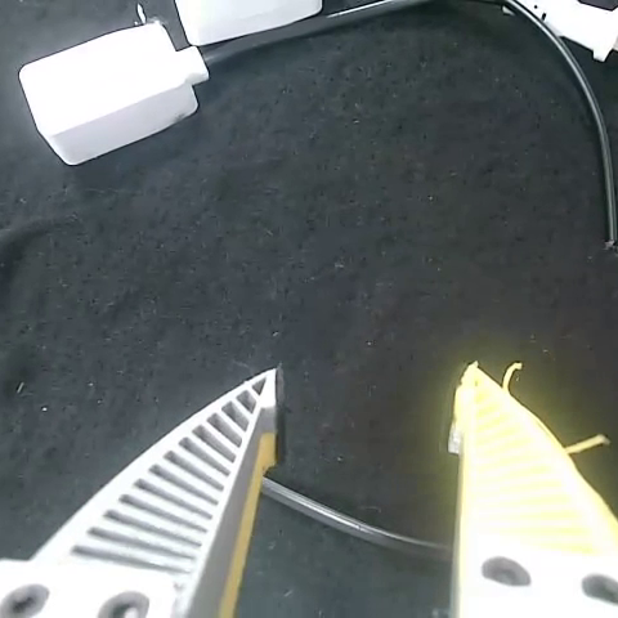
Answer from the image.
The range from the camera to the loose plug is 7.2 inches.
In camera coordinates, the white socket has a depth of 7.2 inches.
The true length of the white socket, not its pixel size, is 2.2 inches.
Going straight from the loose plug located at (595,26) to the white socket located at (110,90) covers 6.0 inches.
